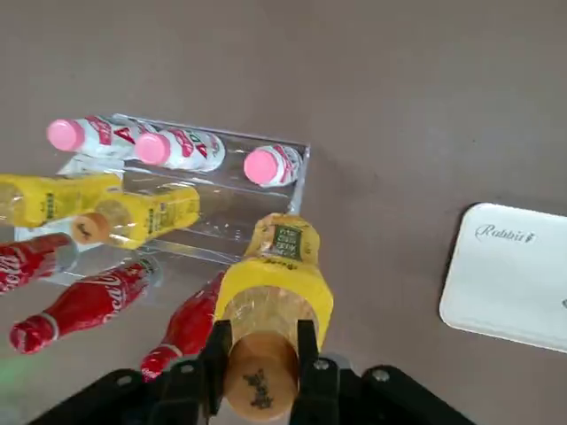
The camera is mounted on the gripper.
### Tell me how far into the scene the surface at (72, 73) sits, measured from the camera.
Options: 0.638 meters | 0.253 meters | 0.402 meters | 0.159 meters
0.638 meters

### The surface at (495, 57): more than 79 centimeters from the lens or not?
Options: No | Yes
No

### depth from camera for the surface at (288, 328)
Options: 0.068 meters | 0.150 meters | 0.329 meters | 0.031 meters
0.150 meters

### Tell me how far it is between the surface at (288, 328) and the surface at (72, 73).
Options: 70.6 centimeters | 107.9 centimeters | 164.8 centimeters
70.6 centimeters

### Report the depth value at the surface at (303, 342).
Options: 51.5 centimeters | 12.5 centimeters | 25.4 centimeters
12.5 centimeters

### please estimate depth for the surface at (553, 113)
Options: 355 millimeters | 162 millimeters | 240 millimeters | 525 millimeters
525 millimeters

